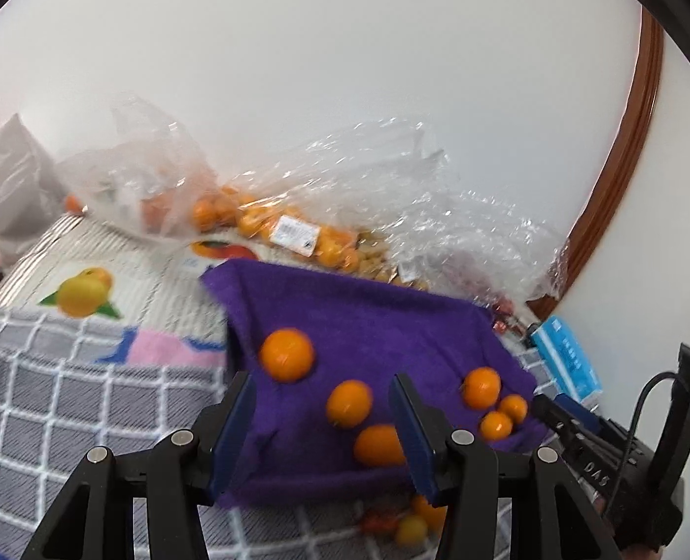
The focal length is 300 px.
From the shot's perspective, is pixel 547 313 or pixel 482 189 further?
pixel 547 313

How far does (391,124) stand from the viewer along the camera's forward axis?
32.6cm

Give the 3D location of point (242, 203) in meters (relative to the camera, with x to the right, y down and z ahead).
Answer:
(-0.134, -0.103, 0.376)

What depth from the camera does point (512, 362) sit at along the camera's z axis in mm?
321

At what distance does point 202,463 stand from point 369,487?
12.8 cm

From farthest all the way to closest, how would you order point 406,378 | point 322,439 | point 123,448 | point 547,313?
1. point 547,313
2. point 322,439
3. point 123,448
4. point 406,378

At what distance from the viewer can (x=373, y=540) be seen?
143 mm

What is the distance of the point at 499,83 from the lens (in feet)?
1.249

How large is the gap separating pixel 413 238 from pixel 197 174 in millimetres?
282

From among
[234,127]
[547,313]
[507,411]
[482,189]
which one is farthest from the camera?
[547,313]

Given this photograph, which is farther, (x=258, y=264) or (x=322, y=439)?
(x=258, y=264)

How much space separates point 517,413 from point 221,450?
0.304m

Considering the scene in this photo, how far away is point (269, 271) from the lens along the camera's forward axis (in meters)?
0.278

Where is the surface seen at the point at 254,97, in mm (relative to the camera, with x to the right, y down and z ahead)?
(-118, -251, 345)

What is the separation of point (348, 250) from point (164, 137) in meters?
0.260

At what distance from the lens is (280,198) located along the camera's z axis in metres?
0.370

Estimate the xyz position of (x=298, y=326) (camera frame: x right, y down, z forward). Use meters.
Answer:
(-0.043, 0.043, 0.275)

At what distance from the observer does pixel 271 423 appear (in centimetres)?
18.4

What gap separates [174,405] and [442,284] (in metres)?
0.368

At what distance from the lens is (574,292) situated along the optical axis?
0.596 metres

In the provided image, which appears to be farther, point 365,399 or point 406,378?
point 365,399

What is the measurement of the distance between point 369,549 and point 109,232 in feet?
1.303

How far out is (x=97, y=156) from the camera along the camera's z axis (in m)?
0.180
